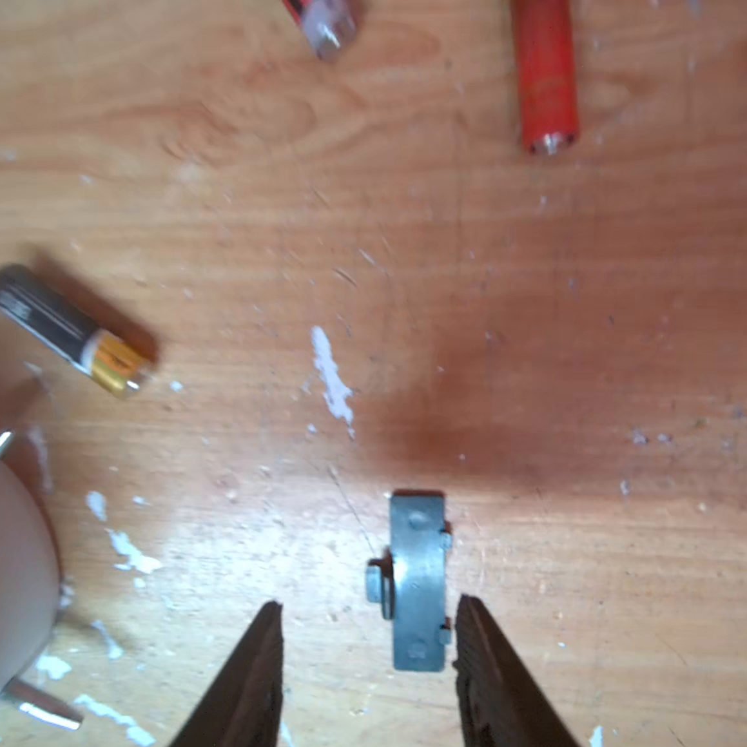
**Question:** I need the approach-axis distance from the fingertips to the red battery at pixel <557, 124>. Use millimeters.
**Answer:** 59 millimetres.

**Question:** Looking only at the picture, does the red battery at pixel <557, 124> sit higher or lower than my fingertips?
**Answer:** Higher.

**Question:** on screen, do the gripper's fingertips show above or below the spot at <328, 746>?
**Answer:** Above.

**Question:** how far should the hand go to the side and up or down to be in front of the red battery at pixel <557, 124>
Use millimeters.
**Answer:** Right: 44 millimetres, up: 92 millimetres.

